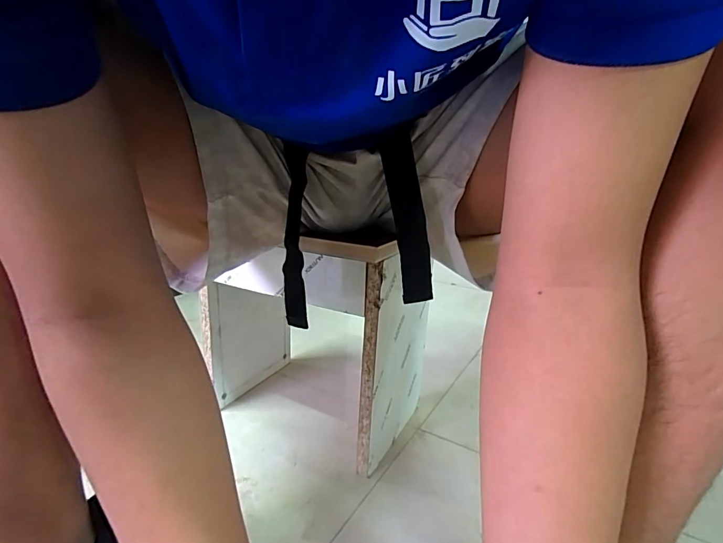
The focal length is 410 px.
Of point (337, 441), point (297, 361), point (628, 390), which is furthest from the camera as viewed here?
point (297, 361)

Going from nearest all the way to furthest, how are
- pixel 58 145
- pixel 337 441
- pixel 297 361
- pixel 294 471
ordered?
pixel 58 145
pixel 294 471
pixel 337 441
pixel 297 361

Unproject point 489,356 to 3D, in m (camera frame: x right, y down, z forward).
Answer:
(0.085, 0.057, 0.274)

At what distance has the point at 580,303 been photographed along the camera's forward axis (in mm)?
237

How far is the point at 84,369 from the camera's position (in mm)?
239

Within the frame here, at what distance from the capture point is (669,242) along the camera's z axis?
0.25m

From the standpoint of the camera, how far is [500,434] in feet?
0.81

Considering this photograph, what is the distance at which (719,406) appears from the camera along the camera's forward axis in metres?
0.25

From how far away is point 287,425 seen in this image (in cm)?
64.8

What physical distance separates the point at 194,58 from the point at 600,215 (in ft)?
0.74

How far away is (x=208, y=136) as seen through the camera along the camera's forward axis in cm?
36.8

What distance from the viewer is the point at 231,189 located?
40.5cm

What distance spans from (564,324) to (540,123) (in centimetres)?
11.4

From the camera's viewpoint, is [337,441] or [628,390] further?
[337,441]

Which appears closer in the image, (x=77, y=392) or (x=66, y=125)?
(x=66, y=125)

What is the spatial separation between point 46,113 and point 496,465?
306mm

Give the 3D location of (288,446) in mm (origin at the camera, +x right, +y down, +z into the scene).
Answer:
(-106, 255, 601)

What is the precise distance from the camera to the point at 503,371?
0.832ft

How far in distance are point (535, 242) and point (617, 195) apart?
4.7 cm

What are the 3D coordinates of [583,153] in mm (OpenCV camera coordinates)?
(112, -59, 208)

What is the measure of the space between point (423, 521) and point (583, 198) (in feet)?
1.46

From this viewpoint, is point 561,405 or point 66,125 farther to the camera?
point 561,405

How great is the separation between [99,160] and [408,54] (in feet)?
0.58
